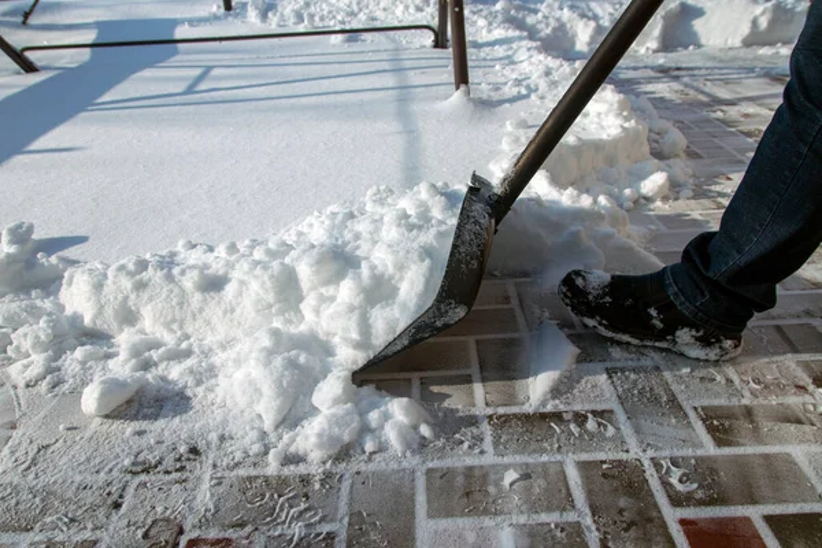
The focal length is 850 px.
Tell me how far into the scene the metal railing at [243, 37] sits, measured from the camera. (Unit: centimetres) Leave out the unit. 265.5
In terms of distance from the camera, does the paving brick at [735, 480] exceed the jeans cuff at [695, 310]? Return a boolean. False
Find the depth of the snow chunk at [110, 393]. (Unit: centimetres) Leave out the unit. 116.3
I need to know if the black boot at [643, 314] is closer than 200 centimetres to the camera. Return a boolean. True
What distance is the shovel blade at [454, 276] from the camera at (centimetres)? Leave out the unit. 120.6
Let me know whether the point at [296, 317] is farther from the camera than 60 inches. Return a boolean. False
